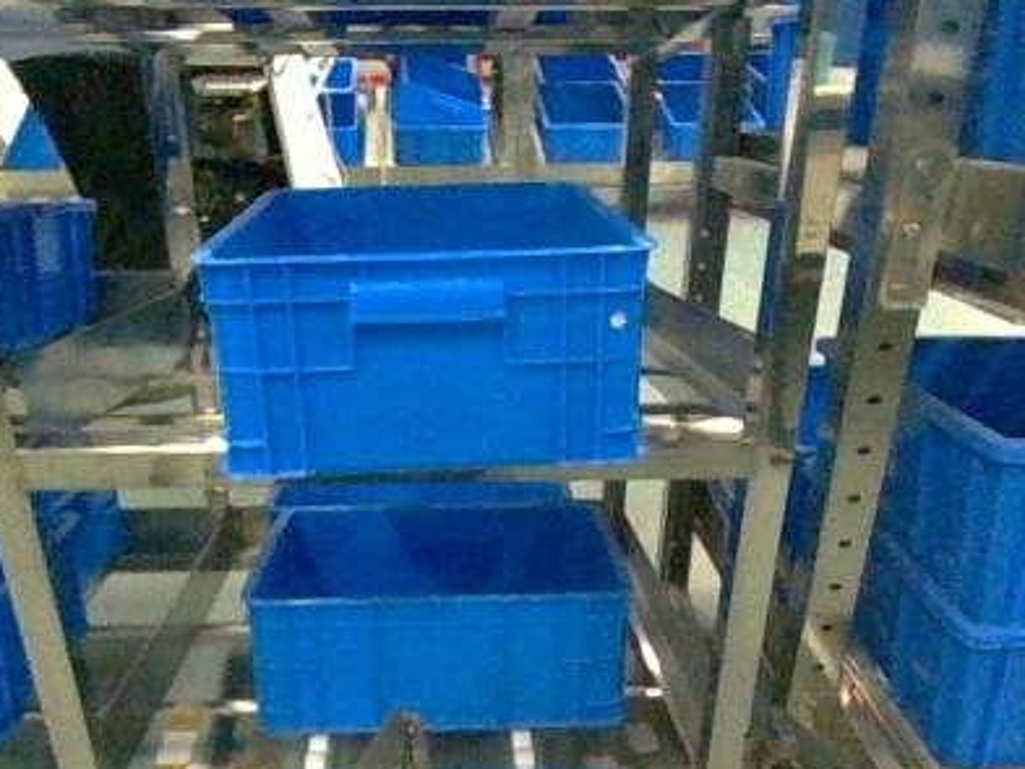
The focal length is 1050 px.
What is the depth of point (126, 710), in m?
1.253
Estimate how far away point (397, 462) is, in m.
0.782
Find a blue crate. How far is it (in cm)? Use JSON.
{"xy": [405, 327], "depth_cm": 73.8}
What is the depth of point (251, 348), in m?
0.741
